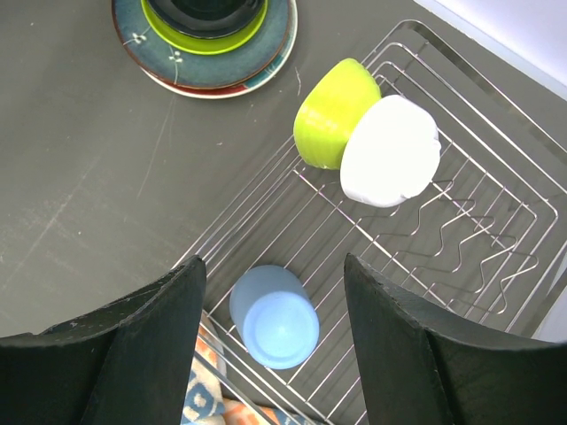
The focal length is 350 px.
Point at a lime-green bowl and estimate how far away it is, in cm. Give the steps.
Pixel: (333, 108)
Opposite edges: (305, 161), (362, 66)
Size in the image = sqrt((362 - 305)^2 + (161 - 66)^2) = 111 px
True size: about 10.3 cm
Distance = focal length * true size / size in the image = 350 * 10.3 / 111 = 32.5 cm
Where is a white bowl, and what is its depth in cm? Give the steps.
Pixel: (392, 152)
Opposite edges: (368, 204), (417, 106)
Size in the image = sqrt((417 - 368)^2 + (204 - 106)^2) = 110 px
True size: about 10.0 cm
Distance = focal length * true size / size in the image = 350 * 10.0 / 110 = 31.8 cm
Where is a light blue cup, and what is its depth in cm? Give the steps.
Pixel: (272, 312)
Opposite edges: (239, 334), (308, 300)
Size in the image = sqrt((308 - 239)^2 + (334 - 300)^2) = 77 px
True size: about 6.0 cm
Distance = focal length * true size / size in the image = 350 * 6.0 / 77 = 27.3 cm
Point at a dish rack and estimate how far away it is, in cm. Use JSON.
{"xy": [475, 245], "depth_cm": 45.4}
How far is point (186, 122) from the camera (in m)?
0.435
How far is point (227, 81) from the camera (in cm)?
40.8
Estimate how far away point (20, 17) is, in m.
0.427
